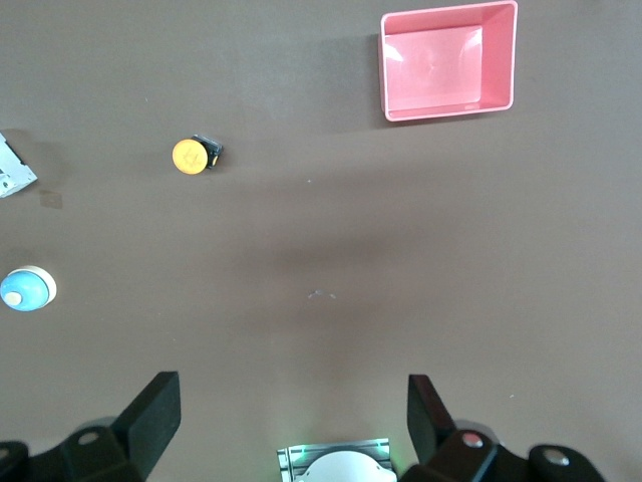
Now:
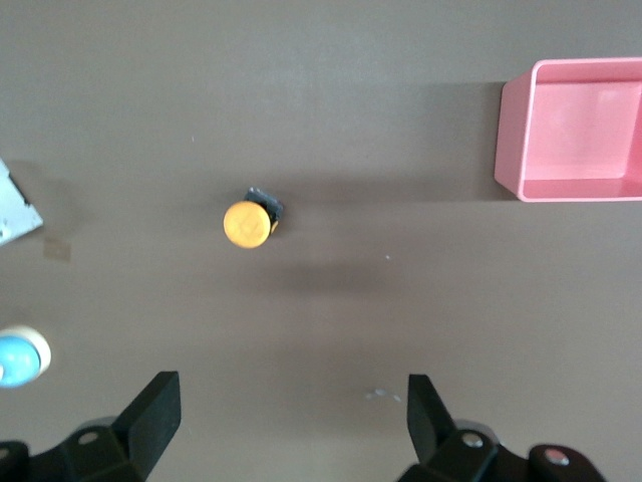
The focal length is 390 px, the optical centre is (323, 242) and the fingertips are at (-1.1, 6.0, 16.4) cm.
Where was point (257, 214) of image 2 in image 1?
[197, 147]
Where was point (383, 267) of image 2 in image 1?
[307, 190]
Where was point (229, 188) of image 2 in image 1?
[179, 136]
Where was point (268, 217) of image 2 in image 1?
[204, 149]
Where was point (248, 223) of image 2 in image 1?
[190, 154]
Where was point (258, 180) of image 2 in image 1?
[200, 128]
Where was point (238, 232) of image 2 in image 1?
[183, 162]
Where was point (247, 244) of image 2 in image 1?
[191, 171]
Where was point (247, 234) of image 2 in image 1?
[190, 163]
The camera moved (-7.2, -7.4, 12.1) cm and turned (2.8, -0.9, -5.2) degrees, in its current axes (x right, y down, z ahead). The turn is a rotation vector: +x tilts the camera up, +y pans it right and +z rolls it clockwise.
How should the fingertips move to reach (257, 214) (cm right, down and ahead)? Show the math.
In image 1: (197, 147)
Lens distortion: small
Corrected for the turn = (197, 147) rotated by (-2.8, 0.9, 5.2) degrees = (213, 157)
Parallax in y = 157 - 214 = -57 px
Pixels from centre = 157 - 242 = -85 px
Depth = (focal length * move down - pixels from centre * move ahead) / parallax = (390 * (-7.4) - (-85) * 12.1) / (-57) = (-2886 - (-1028.5)) / (-57) = -1857.5 / (-57) = 32.6 cm
Right of the camera = (x - centre x) * depth / focal length = (257 - 323) * 32.6 / 390 = -5.5 cm
Down from the camera = (y - centre y) * depth / focal length = (214 - 242) * 32.6 / 390 = -2.3 cm
From the fingertips = (right, down, depth) - fingertips = (-5.5, -2.3, 32.6) - (-1.1, 6.0, 16.4) = (-4.4, -8.3, 16.2) cm
Is that point where the fingertips would close? no
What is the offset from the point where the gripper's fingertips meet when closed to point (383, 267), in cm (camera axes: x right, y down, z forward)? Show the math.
In image 1: (307, 190)
Lens distortion: small
Corrected for the turn = (307, 190) rotated by (-2.8, 0.9, 5.2) degrees = (317, 208)
Parallax in x = 317 - 383 = -66 px
Pixels from centre = 317 - 323 = -6 px
Depth = (focal length * move right - pixels from centre * move ahead) / parallax = (390 * (-7.2) - (-6) * 12.1) / (-66) = (-2808 - (-72.6)) / (-66) = -2735.4 / (-66) = 41.4 cm
Right of the camera = (x - centre x) * depth / focal length = (383 - 323) * 41.4 / 390 = 6.4 cm
Down from the camera = (y - centre y) * depth / focal length = (267 - 242) * 41.4 / 390 = 2.7 cm
From the fingertips = (right, down, depth) - fingertips = (6.4, 2.7, 41.4) - (-1.1, 6.0, 16.4) = (7.5, -3.3, 25.0) cm
Is that point where the fingertips would close? no
